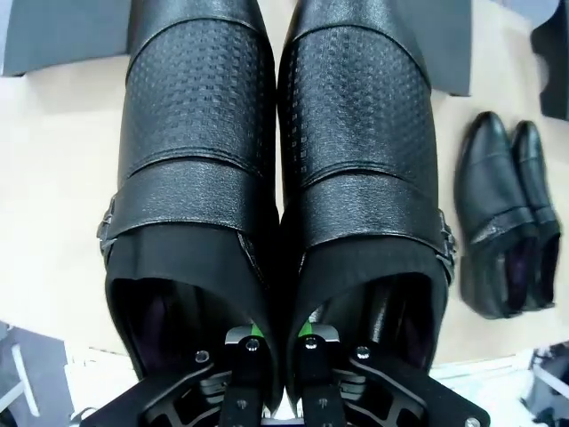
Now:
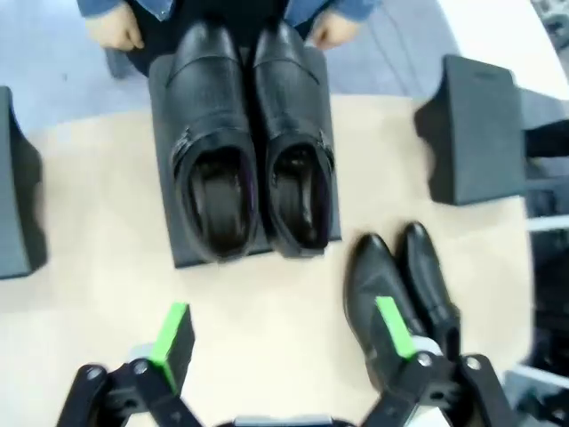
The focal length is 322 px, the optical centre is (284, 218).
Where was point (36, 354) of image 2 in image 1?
[89, 166]
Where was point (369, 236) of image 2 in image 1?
[489, 115]
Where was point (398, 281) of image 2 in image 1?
[511, 168]
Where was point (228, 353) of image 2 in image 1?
hidden
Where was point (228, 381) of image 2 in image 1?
hidden
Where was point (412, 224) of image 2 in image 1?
[528, 124]
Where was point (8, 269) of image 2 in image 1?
[96, 53]
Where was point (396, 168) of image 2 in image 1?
[513, 72]
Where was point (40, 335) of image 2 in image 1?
[103, 144]
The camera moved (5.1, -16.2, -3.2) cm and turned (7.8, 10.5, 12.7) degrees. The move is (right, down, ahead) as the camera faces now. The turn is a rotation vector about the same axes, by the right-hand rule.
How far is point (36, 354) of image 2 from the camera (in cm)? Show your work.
Same point in image 1: (89, 166)
Lens distortion: too large to triangulate
Depth by eye: about 35.2 cm
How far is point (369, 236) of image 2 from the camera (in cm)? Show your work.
Same point in image 1: (489, 115)
Lens distortion: too large to triangulate
Depth by eye: about 45.5 cm
